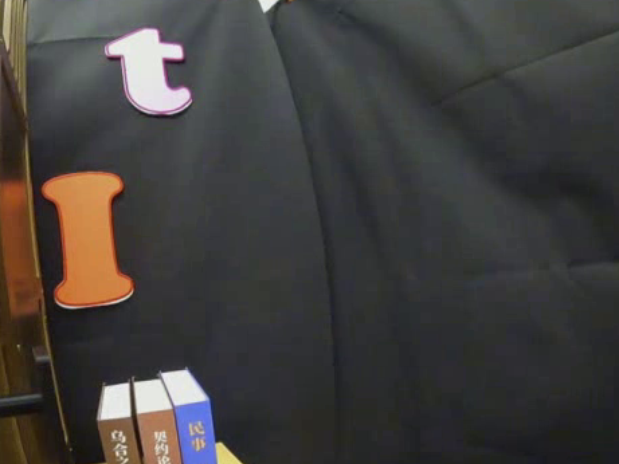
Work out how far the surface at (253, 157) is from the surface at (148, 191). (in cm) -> 27.8 cm
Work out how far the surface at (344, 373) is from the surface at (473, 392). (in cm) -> 36.8 cm
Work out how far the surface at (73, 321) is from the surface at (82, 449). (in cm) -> 35.0 cm
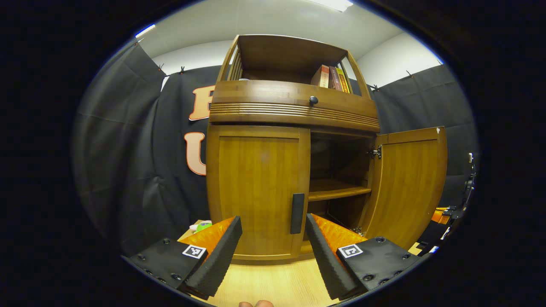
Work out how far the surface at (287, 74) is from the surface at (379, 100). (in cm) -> 99.1 cm
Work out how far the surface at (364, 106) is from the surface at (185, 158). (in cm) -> 103.8 cm
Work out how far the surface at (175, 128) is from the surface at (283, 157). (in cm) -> 87.6 cm
